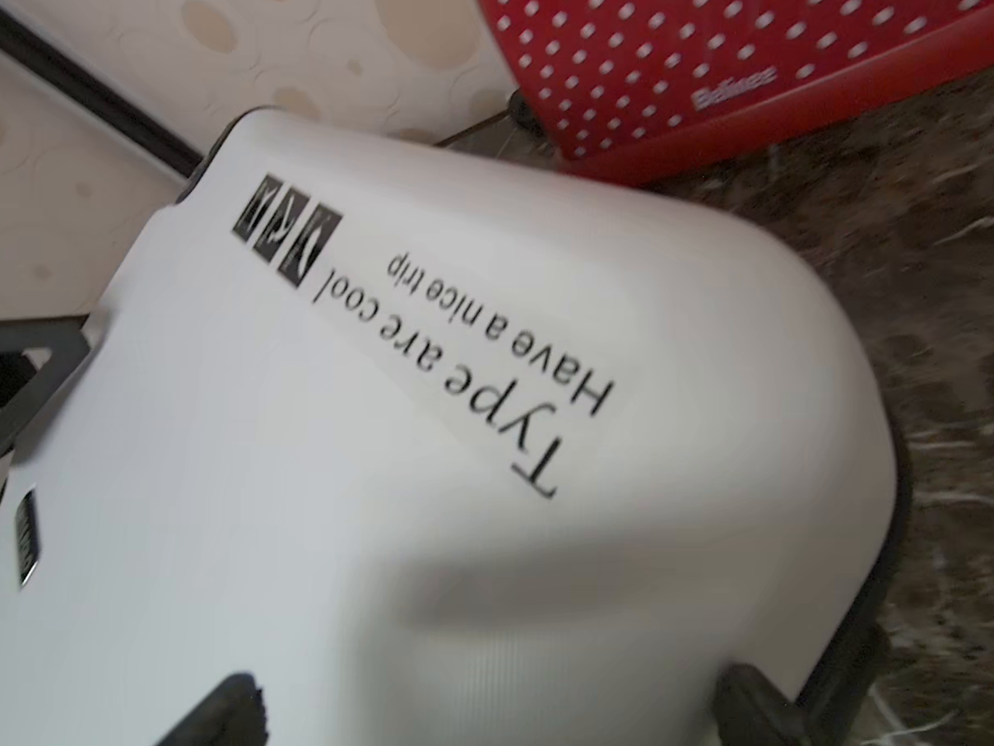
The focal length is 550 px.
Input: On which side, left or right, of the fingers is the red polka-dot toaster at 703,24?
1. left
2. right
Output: 2
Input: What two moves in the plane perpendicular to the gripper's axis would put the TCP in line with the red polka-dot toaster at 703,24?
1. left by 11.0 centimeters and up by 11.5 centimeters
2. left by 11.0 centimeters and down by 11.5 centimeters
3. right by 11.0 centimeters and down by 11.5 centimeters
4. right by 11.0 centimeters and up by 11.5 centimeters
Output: 4
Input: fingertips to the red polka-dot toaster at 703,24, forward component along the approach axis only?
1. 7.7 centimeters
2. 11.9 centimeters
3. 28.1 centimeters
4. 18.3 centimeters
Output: 3
